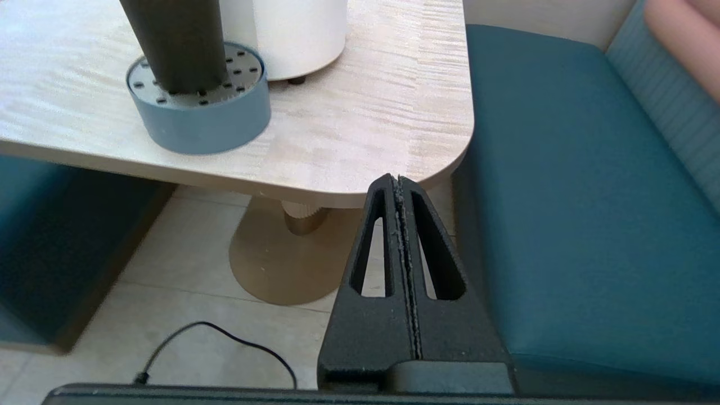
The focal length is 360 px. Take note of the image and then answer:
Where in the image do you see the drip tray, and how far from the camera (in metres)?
[202,115], 0.301 metres

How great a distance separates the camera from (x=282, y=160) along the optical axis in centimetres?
32.5

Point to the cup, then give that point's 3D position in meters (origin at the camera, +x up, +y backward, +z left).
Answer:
[175,39], at (0.126, -0.278, 0.143)

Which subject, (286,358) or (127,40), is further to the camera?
(286,358)

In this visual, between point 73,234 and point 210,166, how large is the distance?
0.71 metres

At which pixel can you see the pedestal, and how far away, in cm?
[287, 253], 110.0 cm

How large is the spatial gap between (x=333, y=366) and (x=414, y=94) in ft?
1.18

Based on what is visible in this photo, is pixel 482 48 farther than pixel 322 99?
Yes

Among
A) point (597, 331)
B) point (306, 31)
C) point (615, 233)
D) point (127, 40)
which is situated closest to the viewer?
point (306, 31)

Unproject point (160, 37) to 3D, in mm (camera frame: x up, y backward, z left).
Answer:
(126, -275, 153)

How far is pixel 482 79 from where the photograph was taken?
1.03 meters

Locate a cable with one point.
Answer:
[229, 335]

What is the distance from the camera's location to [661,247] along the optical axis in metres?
0.67

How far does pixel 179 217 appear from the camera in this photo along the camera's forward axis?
116.8cm

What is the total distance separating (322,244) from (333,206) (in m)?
0.82

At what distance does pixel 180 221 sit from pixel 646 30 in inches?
60.36

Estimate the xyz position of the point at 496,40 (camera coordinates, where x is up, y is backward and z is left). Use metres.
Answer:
(0.536, -1.184, -0.444)

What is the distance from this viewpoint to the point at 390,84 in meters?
0.40

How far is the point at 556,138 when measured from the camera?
0.87 meters

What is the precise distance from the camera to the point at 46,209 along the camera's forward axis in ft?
2.35

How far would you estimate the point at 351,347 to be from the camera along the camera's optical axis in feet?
0.23
